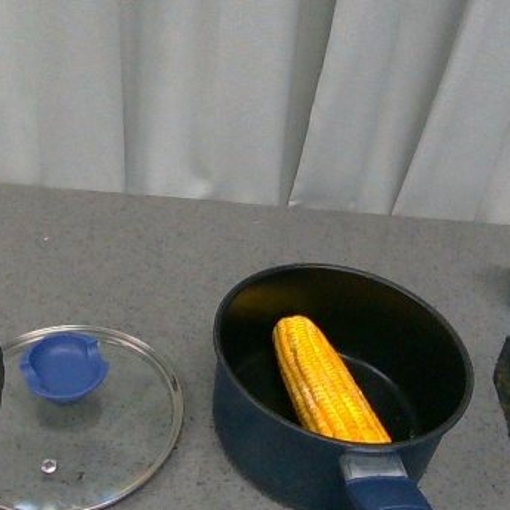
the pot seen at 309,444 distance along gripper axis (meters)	0.15
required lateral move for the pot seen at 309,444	right
